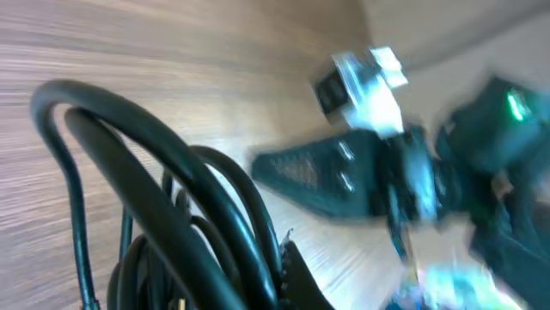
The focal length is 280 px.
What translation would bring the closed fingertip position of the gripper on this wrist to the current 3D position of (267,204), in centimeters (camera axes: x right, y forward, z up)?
(-1.1, 33.5, -4.1)

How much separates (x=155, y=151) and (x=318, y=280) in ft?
1.636

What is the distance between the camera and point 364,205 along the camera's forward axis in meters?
0.179

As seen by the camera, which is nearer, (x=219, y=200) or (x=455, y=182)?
(x=219, y=200)

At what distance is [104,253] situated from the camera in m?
0.268

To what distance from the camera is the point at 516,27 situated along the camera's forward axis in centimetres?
61.0

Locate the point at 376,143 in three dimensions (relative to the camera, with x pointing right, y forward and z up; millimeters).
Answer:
(70, 192, 8)

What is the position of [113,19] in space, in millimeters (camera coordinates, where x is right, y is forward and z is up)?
(-178, 303, 149)

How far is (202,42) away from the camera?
383 millimetres

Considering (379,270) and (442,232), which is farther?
(442,232)

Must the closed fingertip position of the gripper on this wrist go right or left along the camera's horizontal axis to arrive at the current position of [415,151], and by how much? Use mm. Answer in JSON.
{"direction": "right", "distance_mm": 90}

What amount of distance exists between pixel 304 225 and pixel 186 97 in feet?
0.946

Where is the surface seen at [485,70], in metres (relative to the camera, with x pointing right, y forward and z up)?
(0.500, 0.658, 0.204)

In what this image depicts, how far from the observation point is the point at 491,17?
634 mm

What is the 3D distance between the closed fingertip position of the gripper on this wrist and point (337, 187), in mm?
95

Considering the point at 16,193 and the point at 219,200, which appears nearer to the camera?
the point at 219,200

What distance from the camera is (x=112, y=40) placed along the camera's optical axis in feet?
0.979

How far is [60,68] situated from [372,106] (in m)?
0.288

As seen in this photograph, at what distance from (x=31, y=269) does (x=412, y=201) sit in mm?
299

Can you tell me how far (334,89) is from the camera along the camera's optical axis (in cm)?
23.0

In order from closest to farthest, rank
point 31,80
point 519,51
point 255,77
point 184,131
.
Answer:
point 31,80 → point 184,131 → point 255,77 → point 519,51

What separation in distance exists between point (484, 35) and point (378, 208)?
0.710 metres

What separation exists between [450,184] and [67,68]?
1.163 ft

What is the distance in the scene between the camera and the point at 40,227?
0.778 feet

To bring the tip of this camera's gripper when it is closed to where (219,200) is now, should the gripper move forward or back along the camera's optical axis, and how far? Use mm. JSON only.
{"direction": "back", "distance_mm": 30}

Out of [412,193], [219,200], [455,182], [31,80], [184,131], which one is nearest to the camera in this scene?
[219,200]

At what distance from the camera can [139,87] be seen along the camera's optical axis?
314mm
